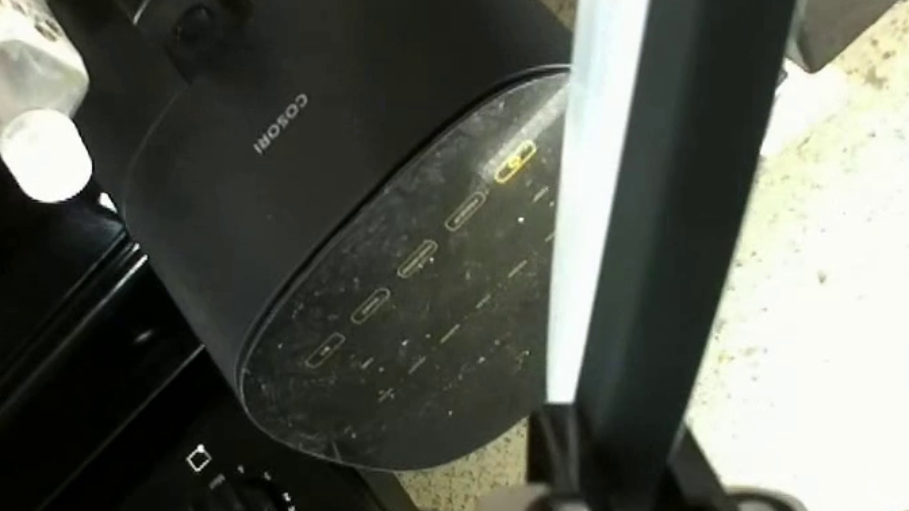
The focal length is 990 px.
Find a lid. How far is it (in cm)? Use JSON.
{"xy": [46, 158], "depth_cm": 41.4}
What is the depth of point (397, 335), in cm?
50.9
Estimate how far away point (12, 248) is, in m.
0.64
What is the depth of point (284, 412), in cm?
50.5
